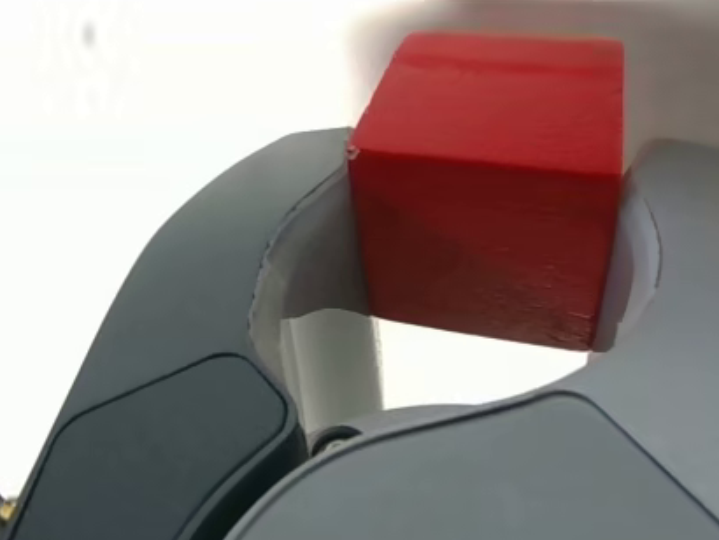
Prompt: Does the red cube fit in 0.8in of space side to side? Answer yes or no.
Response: no

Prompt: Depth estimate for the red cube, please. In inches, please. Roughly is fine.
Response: 4in

